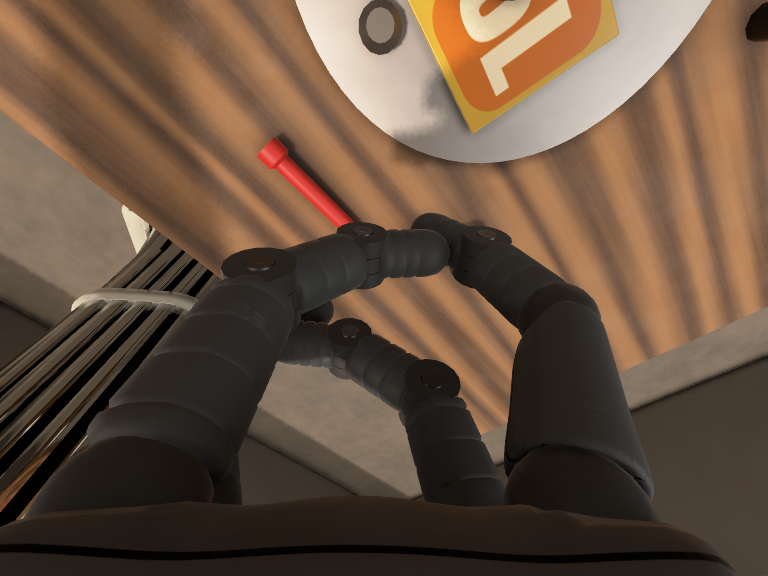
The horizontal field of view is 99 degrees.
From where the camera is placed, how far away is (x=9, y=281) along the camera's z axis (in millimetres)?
1220

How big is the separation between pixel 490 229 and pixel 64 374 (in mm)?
530

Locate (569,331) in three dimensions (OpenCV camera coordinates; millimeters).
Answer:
(37, 9, 66)

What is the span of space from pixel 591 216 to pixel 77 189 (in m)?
1.390

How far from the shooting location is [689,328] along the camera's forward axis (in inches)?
14.11

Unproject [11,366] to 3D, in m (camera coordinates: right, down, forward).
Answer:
(-0.462, 0.097, 0.410)

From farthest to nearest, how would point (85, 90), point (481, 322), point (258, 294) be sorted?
1. point (481, 322)
2. point (85, 90)
3. point (258, 294)

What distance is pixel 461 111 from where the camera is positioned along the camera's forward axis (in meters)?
0.224

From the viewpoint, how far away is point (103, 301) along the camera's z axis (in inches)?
20.69

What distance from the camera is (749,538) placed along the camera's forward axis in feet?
3.885

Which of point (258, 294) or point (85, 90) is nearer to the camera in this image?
point (258, 294)

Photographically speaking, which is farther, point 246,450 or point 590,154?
point 246,450

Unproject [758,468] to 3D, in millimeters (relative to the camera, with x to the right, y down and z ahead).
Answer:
(1447, 697, 1276)

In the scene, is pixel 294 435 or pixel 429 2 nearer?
pixel 429 2

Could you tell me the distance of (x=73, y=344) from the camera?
44.3 cm

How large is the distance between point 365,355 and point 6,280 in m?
1.774

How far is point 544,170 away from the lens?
10.39 inches

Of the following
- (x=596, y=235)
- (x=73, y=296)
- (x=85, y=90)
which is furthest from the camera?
(x=73, y=296)

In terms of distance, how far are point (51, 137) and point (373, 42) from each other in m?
0.249

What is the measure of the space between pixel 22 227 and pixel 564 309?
64.31 inches

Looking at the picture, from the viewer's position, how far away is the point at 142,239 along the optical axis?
877 mm

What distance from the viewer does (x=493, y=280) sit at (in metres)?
0.094

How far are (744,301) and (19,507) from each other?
2.419 feet
